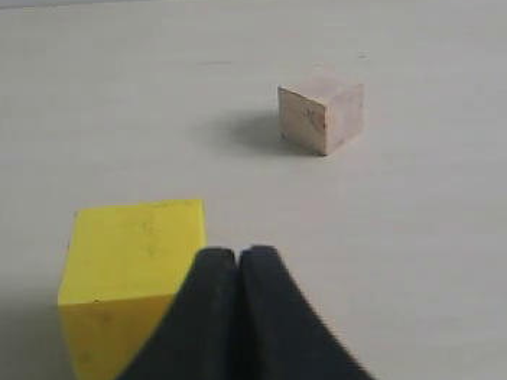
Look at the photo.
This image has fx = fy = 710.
Q1. Is the fingertip distance to the yellow cube at column 126, row 283 shorter than 8.3 cm?
A1. no

Q2. What is the depth gap between the gripper fingertips and the tiny pale cube at column 321, row 114, along the approach direction only? Answer in cm.
A2. 30.8

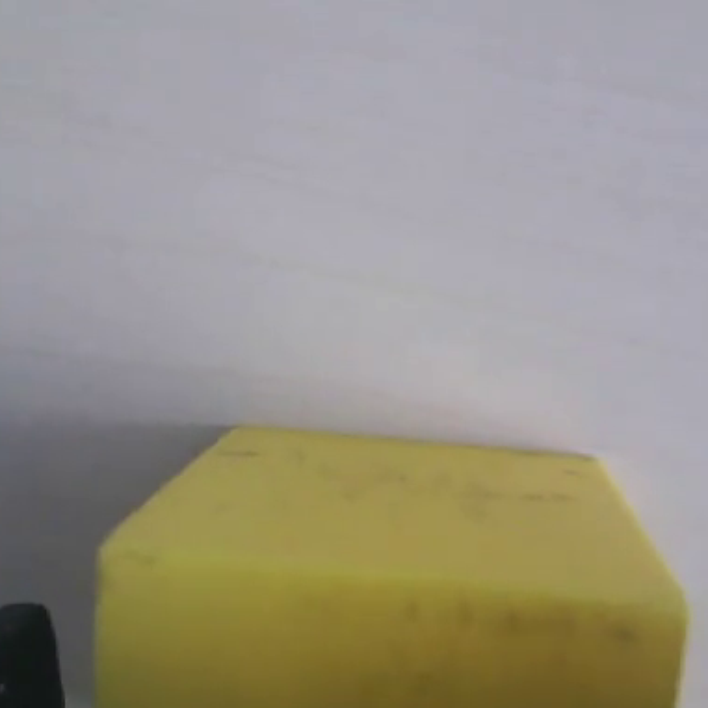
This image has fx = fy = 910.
Q3. Is the fingertip distance to the yellow cube at column 389, row 651 shorter than 1 cm?
A3. no

